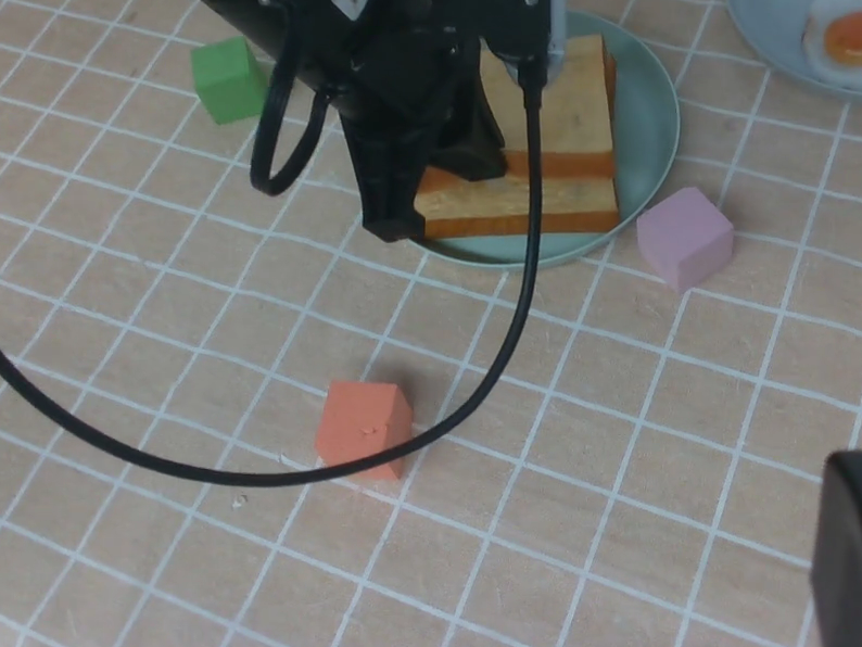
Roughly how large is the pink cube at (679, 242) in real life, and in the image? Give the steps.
Actual size ≈ 4.5 cm
Opposite edges: (649, 263), (722, 214)
Apparent size = √((722 − 649)² + (263 − 214)²) = 88 px
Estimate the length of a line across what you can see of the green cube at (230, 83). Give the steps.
Actual size ≈ 4.7 cm
Opposite edges: (219, 42), (240, 119)
Apparent size = √((240 − 219)² + (119 − 42)²) = 80 px
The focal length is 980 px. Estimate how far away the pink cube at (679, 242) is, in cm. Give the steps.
Distance from the camera = focal length × actual size ÷ apparent size = 980 × 4.5 ÷ 88 = 50.1 cm
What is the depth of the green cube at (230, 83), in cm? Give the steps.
Distance from the camera = focal length × actual size ÷ apparent size = 980 × 4.7 ÷ 80 = 57.6 cm
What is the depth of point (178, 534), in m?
0.49
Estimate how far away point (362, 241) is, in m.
0.56
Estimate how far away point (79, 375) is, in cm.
54.5
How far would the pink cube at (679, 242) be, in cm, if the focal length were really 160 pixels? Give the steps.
Distance from the camera = focal length × actual size ÷ apparent size = 160 × 4.5 ÷ 88 = 8.2 cm
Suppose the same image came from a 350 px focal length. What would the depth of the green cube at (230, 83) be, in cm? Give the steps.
Distance from the camera = focal length × actual size ÷ apparent size = 350 × 4.7 ÷ 80 = 20.6 cm
